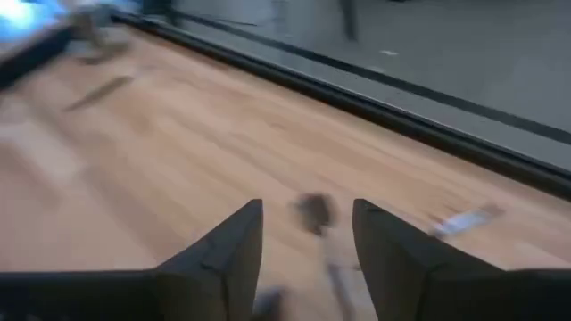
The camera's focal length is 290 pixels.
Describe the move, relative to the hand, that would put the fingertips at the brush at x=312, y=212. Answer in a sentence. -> To land the fingertips on the brush at x=312, y=212, translate the gripper 20mm right, 101mm down and 172mm forward.
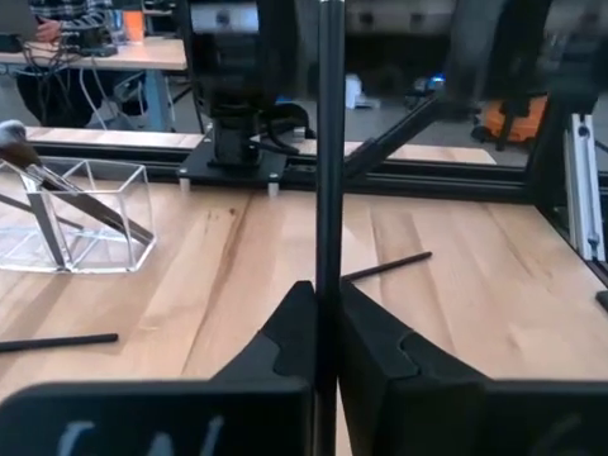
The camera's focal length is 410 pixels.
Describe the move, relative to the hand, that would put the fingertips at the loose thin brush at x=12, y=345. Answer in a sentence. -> To land the fingertips on the loose thin brush at x=12, y=345, translate the gripper 201mm left, 115mm down and 140mm forward.
